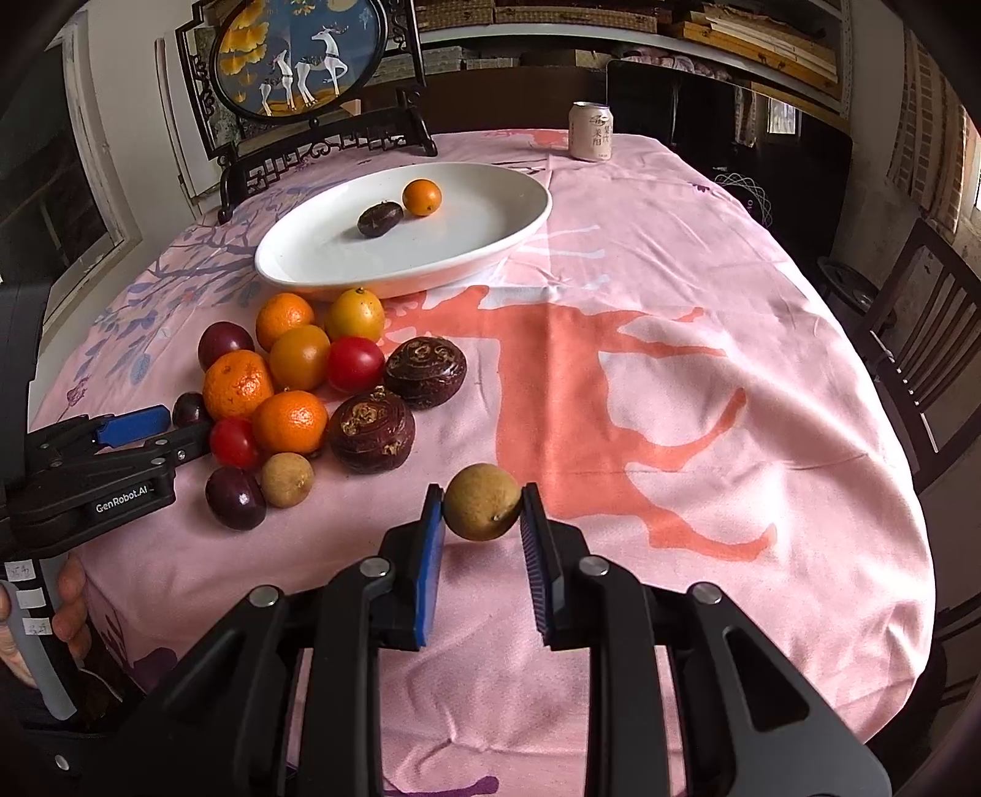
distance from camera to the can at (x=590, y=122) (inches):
16.0
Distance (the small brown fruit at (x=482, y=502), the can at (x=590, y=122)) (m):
0.535
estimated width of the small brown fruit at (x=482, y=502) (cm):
2.3
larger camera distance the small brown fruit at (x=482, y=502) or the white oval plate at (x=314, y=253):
white oval plate
